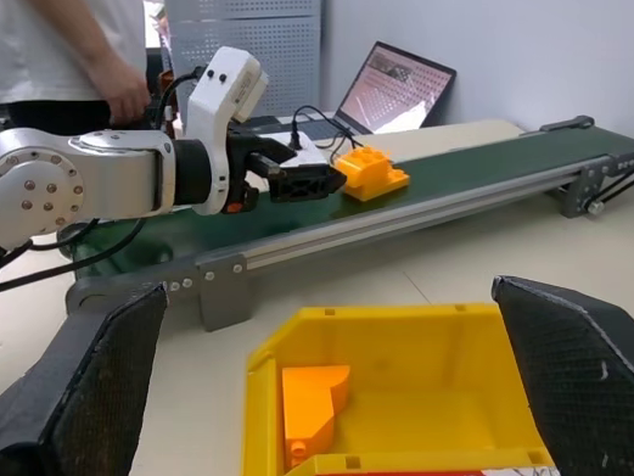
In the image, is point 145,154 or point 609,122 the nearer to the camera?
point 145,154

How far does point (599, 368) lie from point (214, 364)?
1.075 ft

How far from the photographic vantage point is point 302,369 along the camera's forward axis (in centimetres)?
32.4

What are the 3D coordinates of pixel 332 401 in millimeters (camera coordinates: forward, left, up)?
(319, -10, -110)

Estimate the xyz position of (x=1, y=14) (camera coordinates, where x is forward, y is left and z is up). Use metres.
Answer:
(0.770, 0.530, 0.378)

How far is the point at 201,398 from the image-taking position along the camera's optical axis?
1.121 ft

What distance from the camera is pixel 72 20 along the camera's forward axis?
0.77 meters

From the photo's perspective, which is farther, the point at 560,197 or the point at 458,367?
the point at 560,197

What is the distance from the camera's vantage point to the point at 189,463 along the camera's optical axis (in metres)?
0.30

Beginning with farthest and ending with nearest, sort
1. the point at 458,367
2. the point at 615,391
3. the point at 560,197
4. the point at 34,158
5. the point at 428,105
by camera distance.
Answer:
the point at 428,105
the point at 560,197
the point at 458,367
the point at 34,158
the point at 615,391

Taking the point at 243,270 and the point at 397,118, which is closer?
the point at 243,270

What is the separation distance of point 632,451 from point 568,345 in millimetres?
18

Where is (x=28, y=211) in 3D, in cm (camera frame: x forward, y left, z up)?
(27.5, 17.3, 1.6)

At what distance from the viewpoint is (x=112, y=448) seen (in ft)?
0.23

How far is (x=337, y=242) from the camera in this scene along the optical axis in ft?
1.43

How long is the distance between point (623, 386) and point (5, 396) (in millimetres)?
85

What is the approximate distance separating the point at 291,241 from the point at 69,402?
35.1 cm

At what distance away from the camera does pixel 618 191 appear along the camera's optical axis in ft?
1.97

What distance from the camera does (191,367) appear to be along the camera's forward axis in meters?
0.36

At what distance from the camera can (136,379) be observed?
0.08 m

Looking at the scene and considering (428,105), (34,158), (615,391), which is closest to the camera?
(615,391)

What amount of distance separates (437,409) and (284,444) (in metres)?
0.12

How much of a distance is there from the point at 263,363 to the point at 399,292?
170mm
